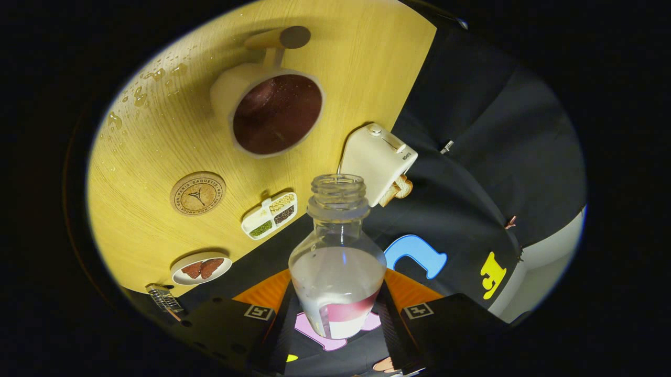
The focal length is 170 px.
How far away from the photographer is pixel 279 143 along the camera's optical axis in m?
0.13

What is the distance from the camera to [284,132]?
134 millimetres

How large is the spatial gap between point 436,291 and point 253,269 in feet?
2.58

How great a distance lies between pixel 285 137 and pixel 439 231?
819 millimetres

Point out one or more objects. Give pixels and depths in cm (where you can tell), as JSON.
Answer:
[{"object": "wooden table", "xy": [157, 157]}, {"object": "round cork coaster", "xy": [197, 193], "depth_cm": 17.9}, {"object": "clear plastic bottle", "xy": [338, 262]}, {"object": "white toaster", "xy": [378, 162], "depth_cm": 38.3}, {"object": "white cup", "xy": [272, 112]}, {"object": "small plate", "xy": [201, 268]}]

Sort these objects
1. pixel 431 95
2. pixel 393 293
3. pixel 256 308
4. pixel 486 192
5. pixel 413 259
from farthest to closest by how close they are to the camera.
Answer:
1. pixel 486 192
2. pixel 431 95
3. pixel 413 259
4. pixel 393 293
5. pixel 256 308

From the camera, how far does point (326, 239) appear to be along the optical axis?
94mm

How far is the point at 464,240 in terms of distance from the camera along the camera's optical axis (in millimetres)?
701

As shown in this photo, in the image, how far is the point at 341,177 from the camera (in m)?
0.09

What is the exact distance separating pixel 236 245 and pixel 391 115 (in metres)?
0.67

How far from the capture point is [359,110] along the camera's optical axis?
35.9 cm

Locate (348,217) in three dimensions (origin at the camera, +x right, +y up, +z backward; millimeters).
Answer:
(4, -12, -85)

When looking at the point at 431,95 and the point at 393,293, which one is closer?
the point at 393,293

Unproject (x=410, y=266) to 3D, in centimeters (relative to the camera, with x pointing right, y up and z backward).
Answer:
(29.6, -34.2, -61.4)

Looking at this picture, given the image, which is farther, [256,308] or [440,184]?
[440,184]

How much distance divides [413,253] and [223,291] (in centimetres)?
81.4

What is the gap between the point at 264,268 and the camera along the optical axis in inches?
21.27

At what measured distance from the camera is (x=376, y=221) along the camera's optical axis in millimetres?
698
